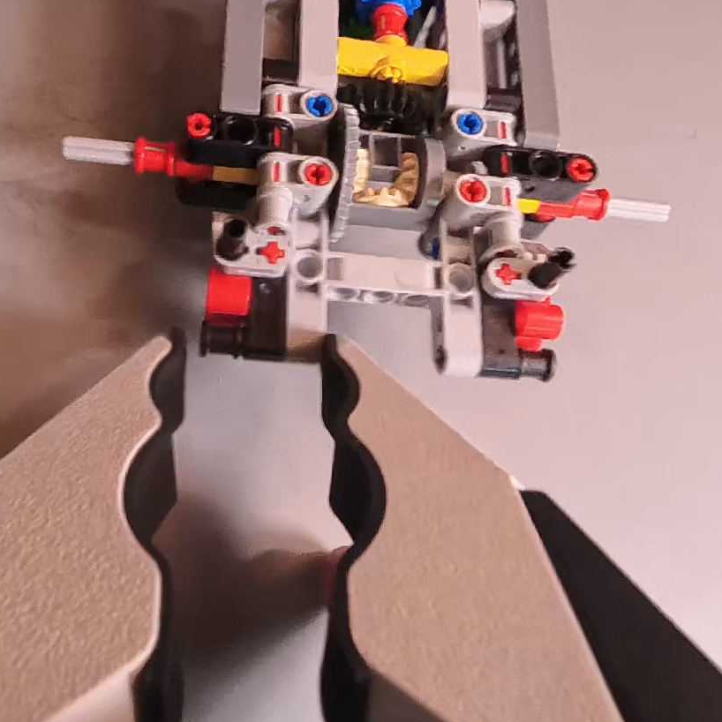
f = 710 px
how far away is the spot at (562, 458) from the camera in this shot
Around 19.8 cm.

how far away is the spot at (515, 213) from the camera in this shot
Around 15.2 cm.

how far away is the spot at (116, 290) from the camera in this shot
Around 15.7 cm.

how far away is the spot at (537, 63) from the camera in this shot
Around 16.9 cm.

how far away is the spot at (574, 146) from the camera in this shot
Around 25.1 cm.

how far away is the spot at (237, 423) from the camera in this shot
Around 15.9 cm.

